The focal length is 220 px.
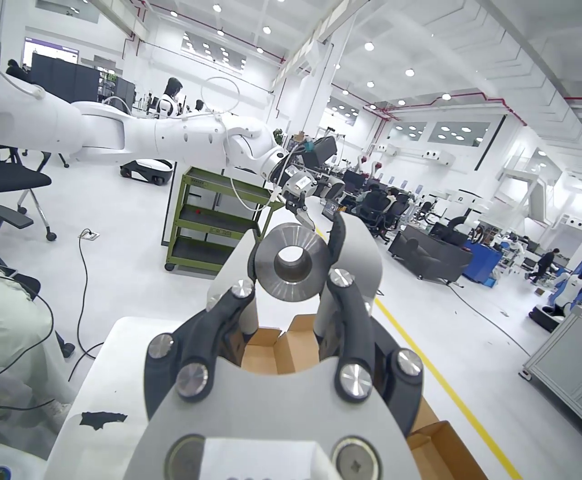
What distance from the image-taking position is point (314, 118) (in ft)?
13.959

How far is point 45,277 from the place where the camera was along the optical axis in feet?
3.990

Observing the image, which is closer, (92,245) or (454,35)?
(92,245)

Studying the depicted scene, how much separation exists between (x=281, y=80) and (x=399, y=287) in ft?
19.552

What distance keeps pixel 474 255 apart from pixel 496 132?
3.347m

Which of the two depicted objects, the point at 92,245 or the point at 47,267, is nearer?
the point at 47,267

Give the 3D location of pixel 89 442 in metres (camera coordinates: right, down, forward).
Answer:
(-0.335, 0.365, 0.331)

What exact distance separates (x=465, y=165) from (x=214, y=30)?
7.472 metres

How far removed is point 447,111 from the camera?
5.621m

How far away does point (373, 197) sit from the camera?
3.810 m

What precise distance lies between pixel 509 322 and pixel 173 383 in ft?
14.602

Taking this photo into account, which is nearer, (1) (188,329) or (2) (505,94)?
(1) (188,329)

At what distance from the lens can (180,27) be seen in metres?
5.457

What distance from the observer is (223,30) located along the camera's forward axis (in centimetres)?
562.3

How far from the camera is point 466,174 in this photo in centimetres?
512.1

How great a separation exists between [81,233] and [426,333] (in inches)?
124.40

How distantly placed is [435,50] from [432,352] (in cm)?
476.8

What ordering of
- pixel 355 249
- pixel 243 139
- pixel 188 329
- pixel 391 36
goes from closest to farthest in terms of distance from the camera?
1. pixel 188 329
2. pixel 355 249
3. pixel 243 139
4. pixel 391 36

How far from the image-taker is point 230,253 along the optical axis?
187.6 cm

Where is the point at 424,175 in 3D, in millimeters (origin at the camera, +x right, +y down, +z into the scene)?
(3954, -1581, 5952)

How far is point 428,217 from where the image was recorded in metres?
3.783

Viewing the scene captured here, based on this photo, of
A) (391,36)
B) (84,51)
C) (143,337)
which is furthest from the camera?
(84,51)

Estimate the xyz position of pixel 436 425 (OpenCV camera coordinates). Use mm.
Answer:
(243, 308, 315)
